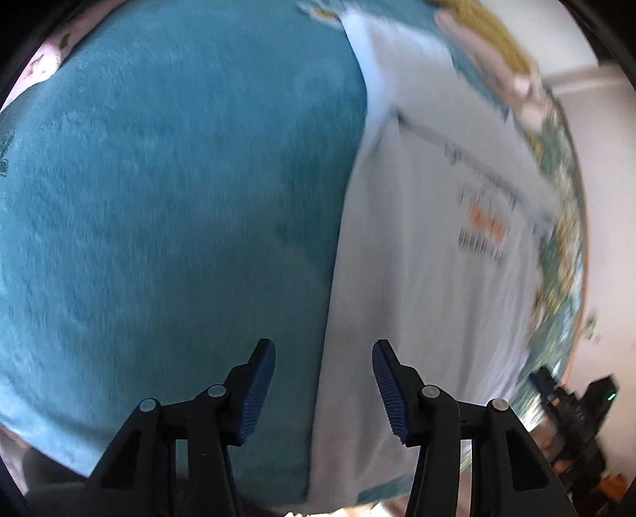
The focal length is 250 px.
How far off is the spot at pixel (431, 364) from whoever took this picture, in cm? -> Around 18.0 centimeters.
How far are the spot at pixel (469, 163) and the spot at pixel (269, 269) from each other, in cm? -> About 22.2 centimeters apart.
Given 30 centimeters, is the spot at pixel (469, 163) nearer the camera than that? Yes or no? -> yes
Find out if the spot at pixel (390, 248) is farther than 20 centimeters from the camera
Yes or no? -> no
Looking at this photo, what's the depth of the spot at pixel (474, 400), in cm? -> It's roughly 22.2 centimeters from the lens.
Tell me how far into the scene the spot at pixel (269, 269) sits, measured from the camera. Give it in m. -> Around 0.135 meters.
